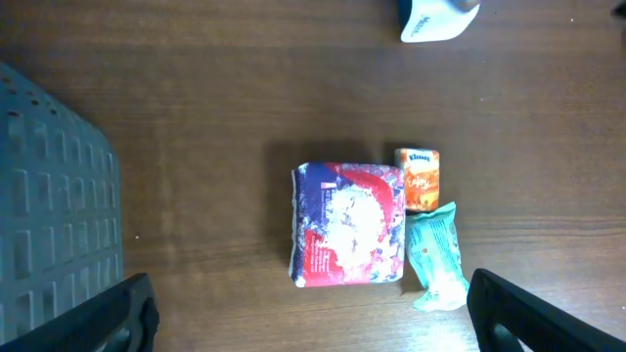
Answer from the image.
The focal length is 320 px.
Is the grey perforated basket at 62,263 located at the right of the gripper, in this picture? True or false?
False

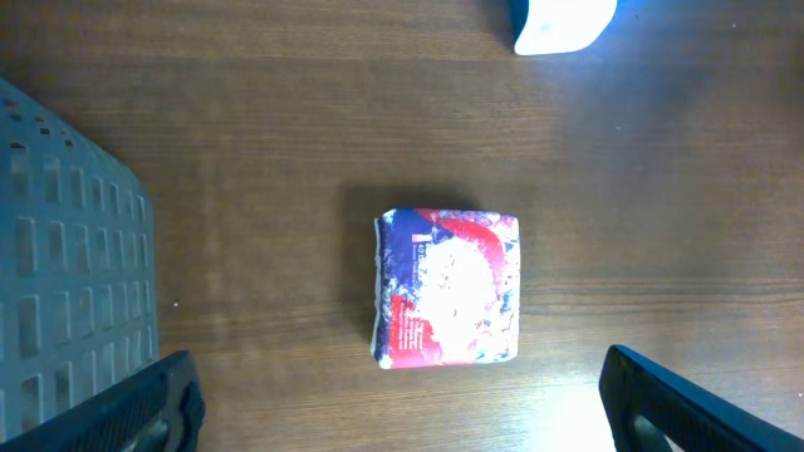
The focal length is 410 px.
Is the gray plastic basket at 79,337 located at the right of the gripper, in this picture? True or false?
False

